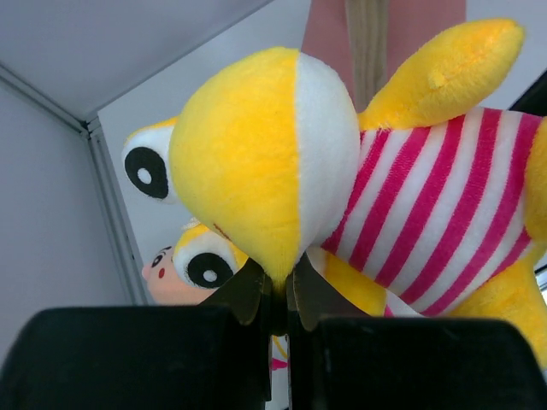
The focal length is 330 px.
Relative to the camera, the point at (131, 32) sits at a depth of 0.677 metres.
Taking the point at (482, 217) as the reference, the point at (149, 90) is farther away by 0.614 metres.
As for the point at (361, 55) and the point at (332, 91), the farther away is the point at (361, 55).
